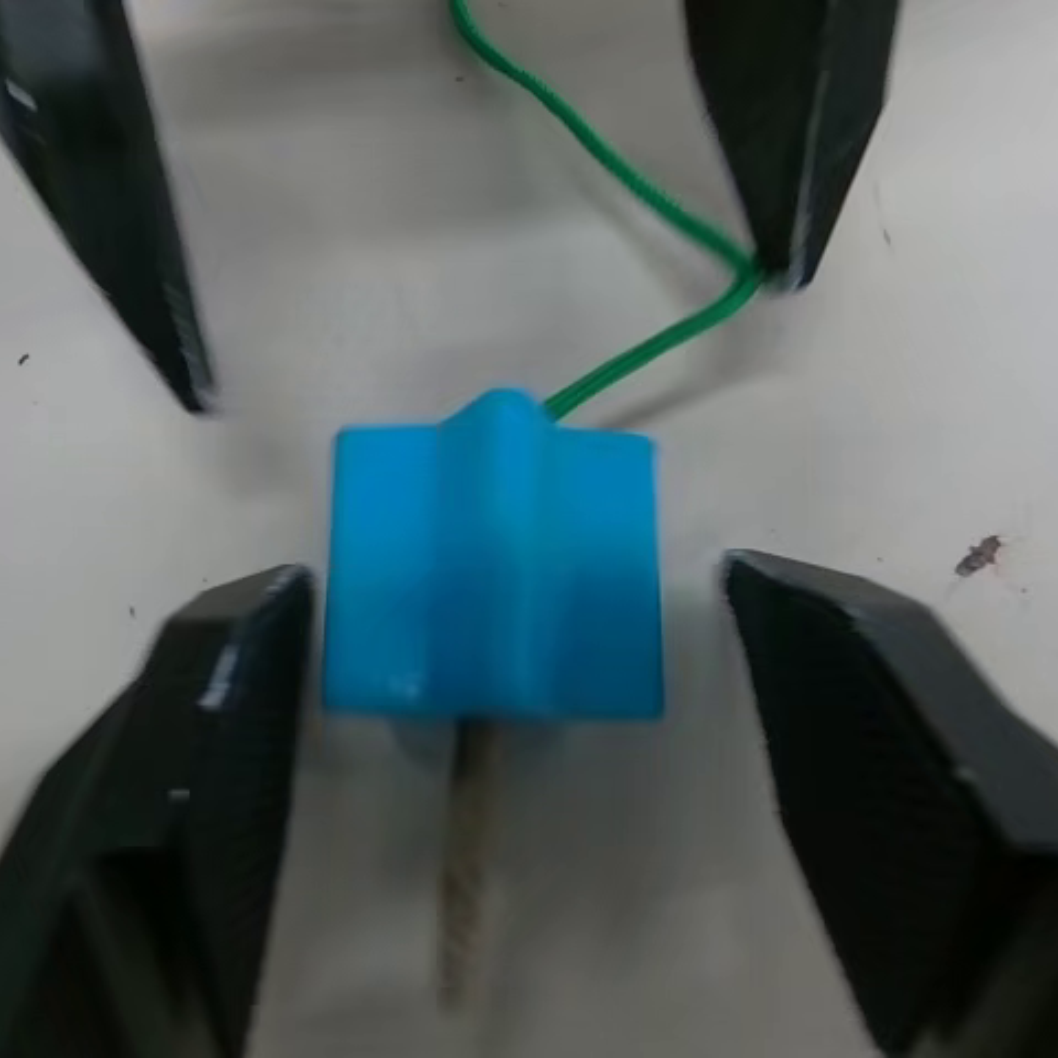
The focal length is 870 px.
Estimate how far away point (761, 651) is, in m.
0.09
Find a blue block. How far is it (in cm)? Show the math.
Location: (492, 545)
Endpoints: (493, 391), (493, 717)
Apparent size = 717 - 391 = 326 px
Real size ≈ 3.3 cm
Distance from the camera = focal length * real size / apparent size = 870 * 3.3 / 326 = 8.8 cm
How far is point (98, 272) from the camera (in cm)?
8.0
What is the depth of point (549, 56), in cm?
12.6
